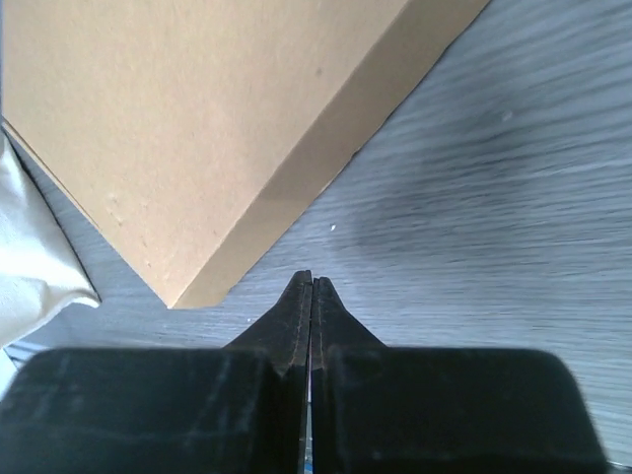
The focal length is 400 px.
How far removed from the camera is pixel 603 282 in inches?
4.55

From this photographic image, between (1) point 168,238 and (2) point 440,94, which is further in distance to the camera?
(1) point 168,238

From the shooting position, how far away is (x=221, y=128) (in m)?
0.124

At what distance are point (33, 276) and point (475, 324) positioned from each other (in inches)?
12.25

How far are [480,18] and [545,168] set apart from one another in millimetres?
44

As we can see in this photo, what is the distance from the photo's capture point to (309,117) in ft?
0.349

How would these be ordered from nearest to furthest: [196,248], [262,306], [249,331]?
1. [249,331]
2. [196,248]
3. [262,306]

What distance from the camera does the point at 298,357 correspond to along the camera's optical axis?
0.246ft

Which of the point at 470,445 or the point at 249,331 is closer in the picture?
the point at 470,445

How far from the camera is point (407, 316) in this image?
162mm

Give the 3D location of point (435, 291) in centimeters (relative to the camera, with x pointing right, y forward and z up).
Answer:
(4.5, 14.9, -2.1)

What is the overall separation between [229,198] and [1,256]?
24.4 cm

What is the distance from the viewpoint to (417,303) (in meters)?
0.156

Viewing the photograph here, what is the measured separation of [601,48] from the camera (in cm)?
9.2

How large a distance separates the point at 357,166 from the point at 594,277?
0.268 feet

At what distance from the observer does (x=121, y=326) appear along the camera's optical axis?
1.096ft

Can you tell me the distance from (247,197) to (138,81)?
0.186 ft

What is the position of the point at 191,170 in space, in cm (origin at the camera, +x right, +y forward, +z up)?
(-4.4, 14.0, 2.4)

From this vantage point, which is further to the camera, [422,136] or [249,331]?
[422,136]

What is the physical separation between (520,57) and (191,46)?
0.093m

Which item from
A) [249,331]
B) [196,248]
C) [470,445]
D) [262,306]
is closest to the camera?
[470,445]

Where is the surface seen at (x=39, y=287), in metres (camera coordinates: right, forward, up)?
(-0.211, 0.302, -0.039)

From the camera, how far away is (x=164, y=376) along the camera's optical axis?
0.033m
